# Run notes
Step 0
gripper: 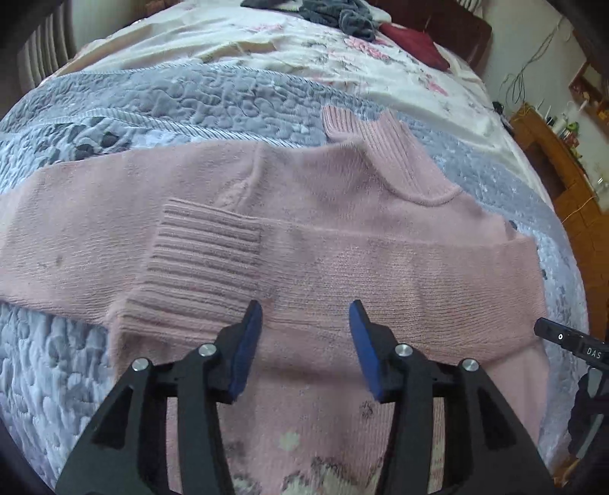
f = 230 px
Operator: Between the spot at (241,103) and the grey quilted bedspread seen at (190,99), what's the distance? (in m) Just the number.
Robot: 0.06
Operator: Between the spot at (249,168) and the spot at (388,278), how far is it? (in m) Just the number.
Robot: 0.14
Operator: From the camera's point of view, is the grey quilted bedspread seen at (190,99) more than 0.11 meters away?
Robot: yes
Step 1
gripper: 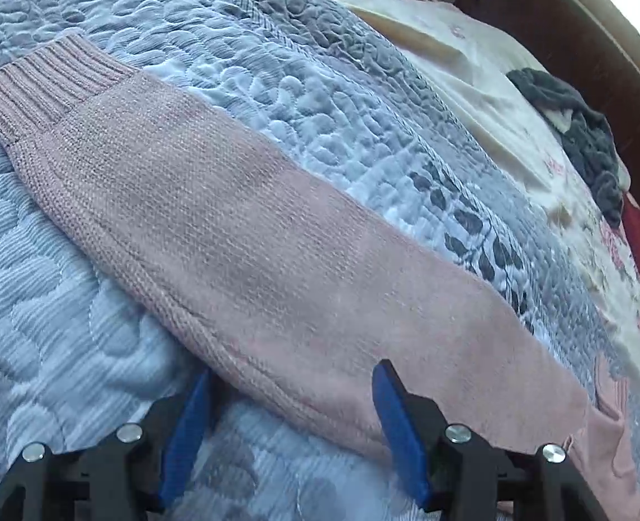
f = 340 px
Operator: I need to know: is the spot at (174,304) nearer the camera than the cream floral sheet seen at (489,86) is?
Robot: yes
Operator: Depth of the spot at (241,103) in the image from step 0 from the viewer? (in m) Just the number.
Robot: 0.23
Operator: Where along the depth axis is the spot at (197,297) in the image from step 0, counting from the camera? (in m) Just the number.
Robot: 0.13
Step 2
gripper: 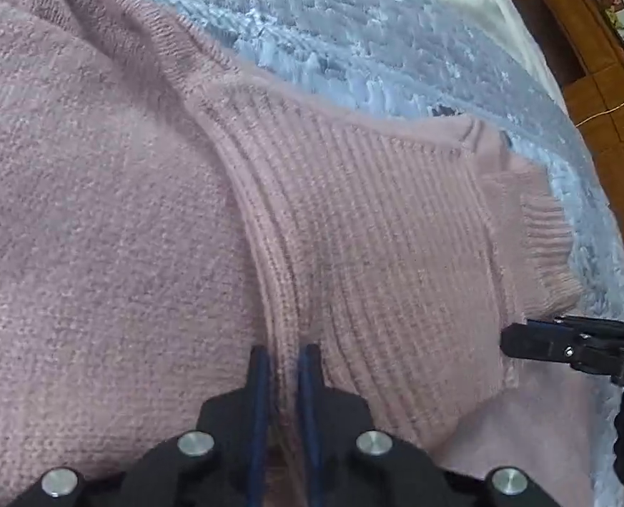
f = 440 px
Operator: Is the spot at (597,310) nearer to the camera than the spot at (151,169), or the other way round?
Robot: spot at (151,169)
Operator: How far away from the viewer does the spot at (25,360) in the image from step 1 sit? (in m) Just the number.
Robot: 0.07
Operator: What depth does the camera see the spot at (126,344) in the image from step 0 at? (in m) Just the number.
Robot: 0.09
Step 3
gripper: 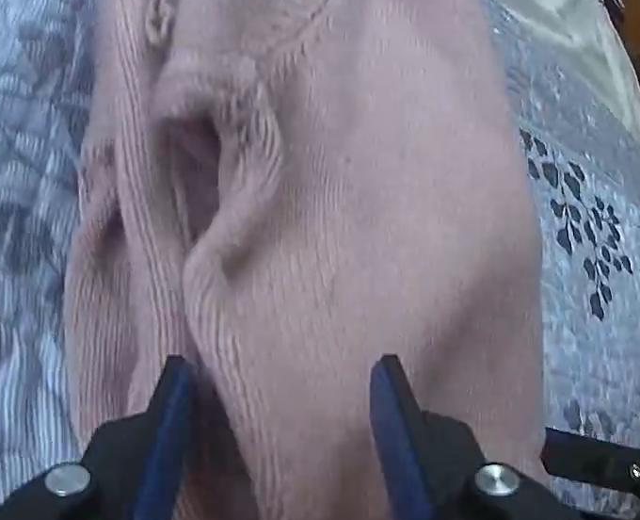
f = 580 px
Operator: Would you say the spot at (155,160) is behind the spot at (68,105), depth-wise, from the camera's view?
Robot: no
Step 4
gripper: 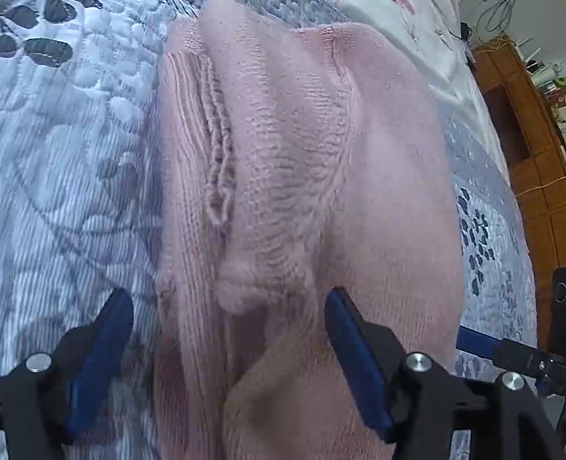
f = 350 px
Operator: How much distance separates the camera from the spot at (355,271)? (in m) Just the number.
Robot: 0.15
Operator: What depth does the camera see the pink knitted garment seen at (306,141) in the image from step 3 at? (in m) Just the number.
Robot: 0.18
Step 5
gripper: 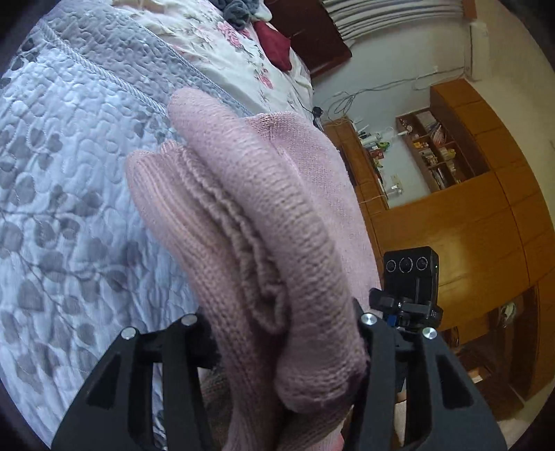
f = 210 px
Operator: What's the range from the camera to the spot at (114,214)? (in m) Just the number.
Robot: 0.14
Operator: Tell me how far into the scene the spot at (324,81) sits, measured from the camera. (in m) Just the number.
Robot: 1.68
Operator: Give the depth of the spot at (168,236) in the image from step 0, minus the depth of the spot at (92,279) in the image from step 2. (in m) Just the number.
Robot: 0.04
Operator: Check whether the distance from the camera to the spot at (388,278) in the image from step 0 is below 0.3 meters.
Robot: yes
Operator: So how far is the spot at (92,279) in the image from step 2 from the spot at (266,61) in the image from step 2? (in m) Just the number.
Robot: 0.16
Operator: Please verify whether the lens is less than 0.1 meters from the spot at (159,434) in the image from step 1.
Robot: yes
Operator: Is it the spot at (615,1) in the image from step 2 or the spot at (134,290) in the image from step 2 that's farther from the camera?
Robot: spot at (615,1) in the image from step 2
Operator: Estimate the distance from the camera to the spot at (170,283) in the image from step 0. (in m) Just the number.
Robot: 0.12
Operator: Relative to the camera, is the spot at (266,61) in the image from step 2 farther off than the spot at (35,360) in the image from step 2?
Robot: yes
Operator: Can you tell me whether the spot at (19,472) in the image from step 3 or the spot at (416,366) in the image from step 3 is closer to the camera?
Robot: spot at (19,472) in the image from step 3
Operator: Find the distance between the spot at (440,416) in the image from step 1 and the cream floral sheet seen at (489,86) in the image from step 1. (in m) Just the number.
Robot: 0.74
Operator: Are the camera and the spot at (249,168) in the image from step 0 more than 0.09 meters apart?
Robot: yes
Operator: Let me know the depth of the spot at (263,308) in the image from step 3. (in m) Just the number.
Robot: 0.15
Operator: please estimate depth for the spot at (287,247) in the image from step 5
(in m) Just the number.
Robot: 0.07
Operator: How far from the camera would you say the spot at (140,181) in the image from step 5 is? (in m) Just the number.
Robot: 0.09
